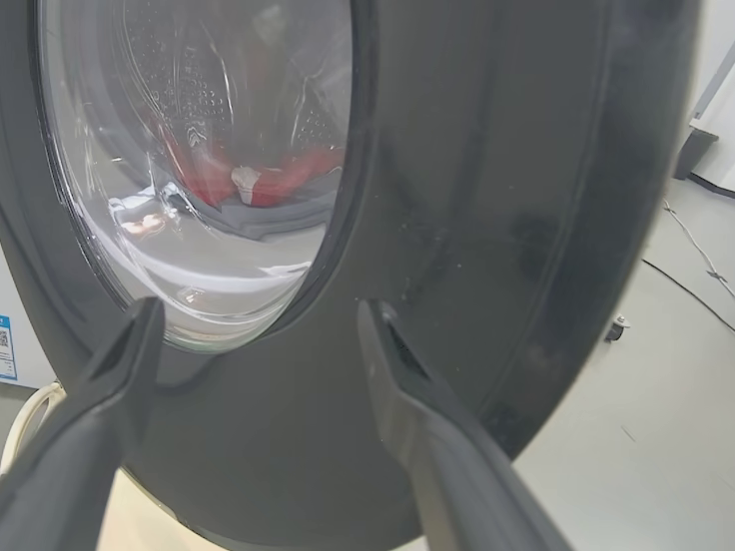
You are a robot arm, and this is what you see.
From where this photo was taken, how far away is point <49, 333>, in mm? 342 mm or so.
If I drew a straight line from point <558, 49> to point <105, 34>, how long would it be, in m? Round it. Straight line: 0.39 m.
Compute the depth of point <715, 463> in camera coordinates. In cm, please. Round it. Roughly 98 cm from the viewpoint.
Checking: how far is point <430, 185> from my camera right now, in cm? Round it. Roughly 14 cm from the viewpoint.
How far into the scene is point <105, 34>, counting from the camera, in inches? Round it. 14 in.
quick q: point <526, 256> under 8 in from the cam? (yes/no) Yes.
